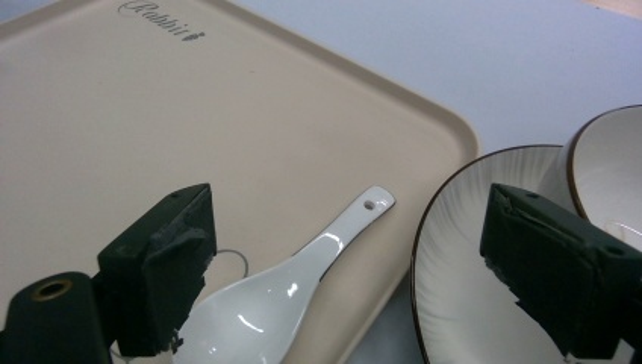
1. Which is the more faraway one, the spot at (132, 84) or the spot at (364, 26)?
the spot at (364, 26)
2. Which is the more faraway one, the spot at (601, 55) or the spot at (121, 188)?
the spot at (601, 55)
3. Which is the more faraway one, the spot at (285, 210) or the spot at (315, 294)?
the spot at (285, 210)
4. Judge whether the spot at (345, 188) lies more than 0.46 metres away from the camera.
no
